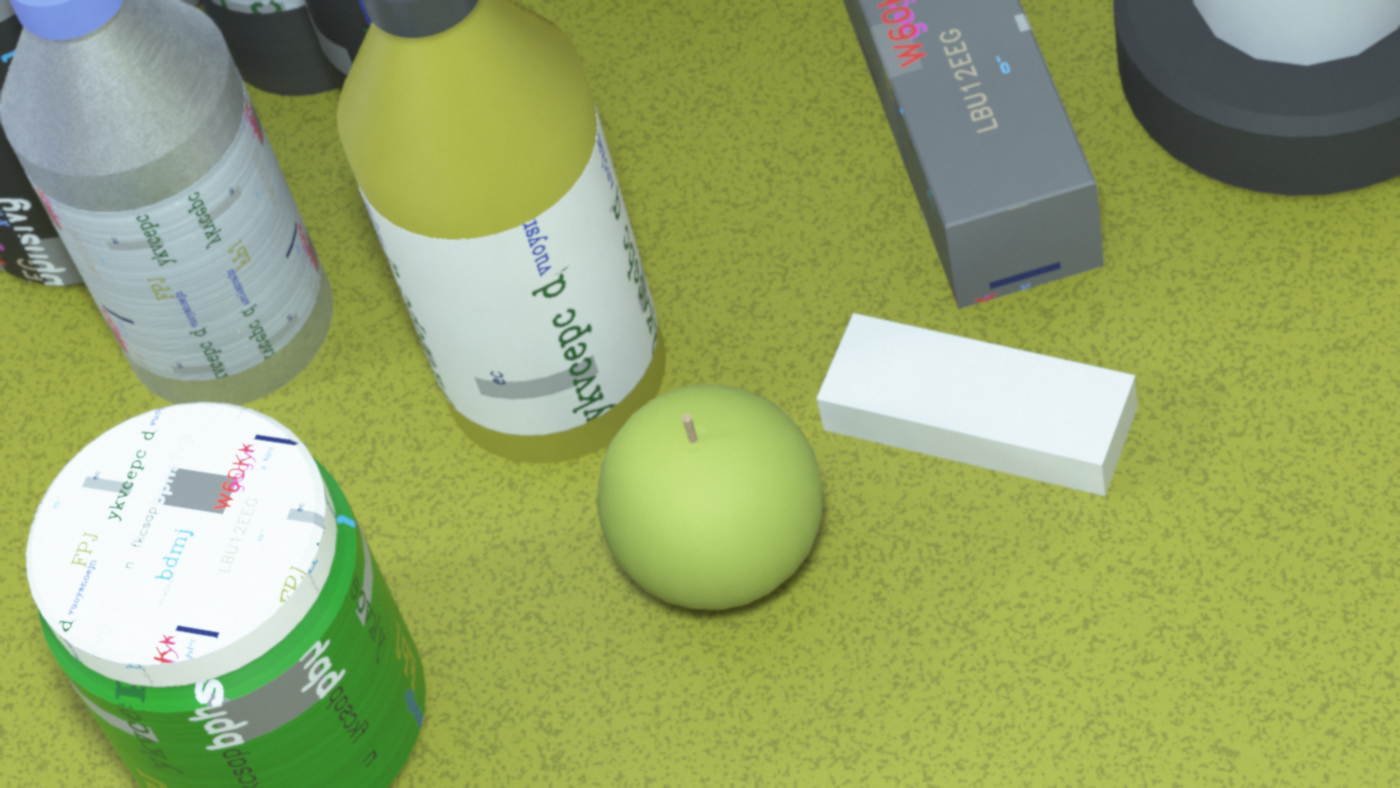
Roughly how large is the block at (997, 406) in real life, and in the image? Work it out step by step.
True size ~ 8.5 cm
Edges: (830, 367), (1125, 437)
Apparent size = sqrt((1125 - 830)**2 + (437 - 367)**2) = 303 px
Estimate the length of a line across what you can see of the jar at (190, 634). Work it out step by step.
True size ~ 8.1 cm
Edges: (75, 689), (370, 550)
Apparent size = sqrt((370 - 75)**2 + (689 - 550)**2) = 326 px
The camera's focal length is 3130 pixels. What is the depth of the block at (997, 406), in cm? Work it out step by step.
Distance = focal length * true size / apparent size = 3130 * 8.5 / 303 = 87.8 cm
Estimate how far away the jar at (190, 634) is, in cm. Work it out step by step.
Distance = focal length * true size / apparent size = 3130 * 8.1 / 326 = 77.8 cm
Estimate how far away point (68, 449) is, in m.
0.926
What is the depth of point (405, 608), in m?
0.875
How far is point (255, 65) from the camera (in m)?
0.983
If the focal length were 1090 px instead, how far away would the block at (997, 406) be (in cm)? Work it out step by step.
Distance = focal length * true size / apparent size = 1090 * 8.5 / 303 = 30.6 cm
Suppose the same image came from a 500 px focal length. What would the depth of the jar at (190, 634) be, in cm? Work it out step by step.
Distance = focal length * true size / apparent size = 500 * 8.1 / 326 = 12.4 cm
